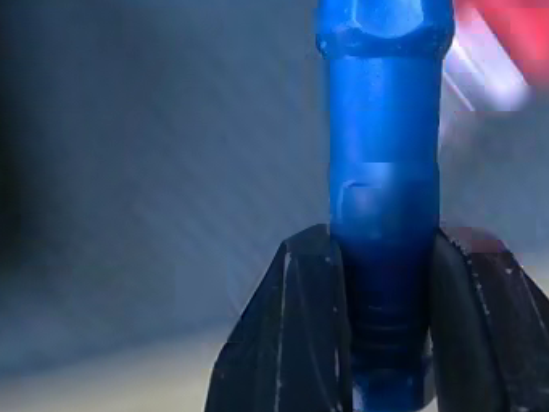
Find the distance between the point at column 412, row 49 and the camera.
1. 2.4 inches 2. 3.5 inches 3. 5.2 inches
2
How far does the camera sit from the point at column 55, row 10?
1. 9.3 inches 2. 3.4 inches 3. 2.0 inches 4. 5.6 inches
1
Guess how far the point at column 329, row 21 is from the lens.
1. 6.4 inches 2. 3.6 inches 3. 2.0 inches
2
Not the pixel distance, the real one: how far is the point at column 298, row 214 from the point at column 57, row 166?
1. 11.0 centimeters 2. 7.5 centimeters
1
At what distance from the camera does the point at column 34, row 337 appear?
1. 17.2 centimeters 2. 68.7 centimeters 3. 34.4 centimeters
3
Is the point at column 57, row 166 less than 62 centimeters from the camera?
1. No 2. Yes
2
